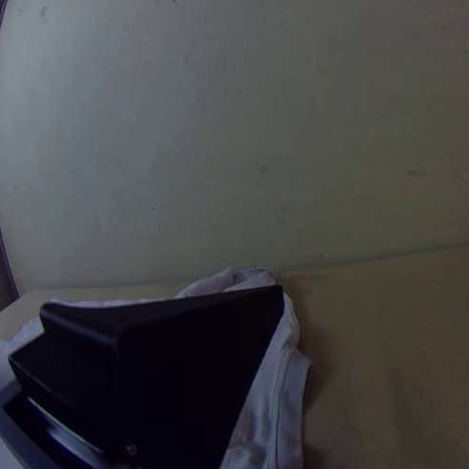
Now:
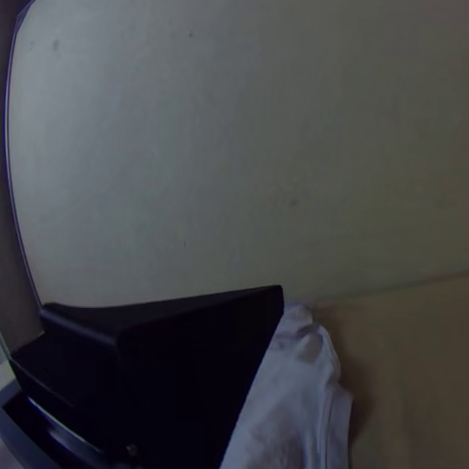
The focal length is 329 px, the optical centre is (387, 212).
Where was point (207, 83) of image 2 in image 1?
[186, 49]
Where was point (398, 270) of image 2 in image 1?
[367, 242]
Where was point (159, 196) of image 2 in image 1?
[131, 162]
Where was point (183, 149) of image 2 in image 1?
[158, 114]
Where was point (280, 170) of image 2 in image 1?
[252, 135]
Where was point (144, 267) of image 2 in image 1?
[113, 236]
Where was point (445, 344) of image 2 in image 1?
[411, 313]
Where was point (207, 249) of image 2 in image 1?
[175, 216]
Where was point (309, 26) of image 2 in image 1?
out of view
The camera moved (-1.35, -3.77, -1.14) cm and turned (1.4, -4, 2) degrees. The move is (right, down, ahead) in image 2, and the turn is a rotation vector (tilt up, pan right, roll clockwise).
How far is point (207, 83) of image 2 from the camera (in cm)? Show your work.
Match in image 1: (186, 49)
Lens distortion: too large to triangulate
Depth by eye ≈ 51.2 cm
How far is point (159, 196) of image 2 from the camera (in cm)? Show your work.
Match in image 1: (131, 162)
Lens distortion: too large to triangulate
Depth by eye ≈ 54.3 cm
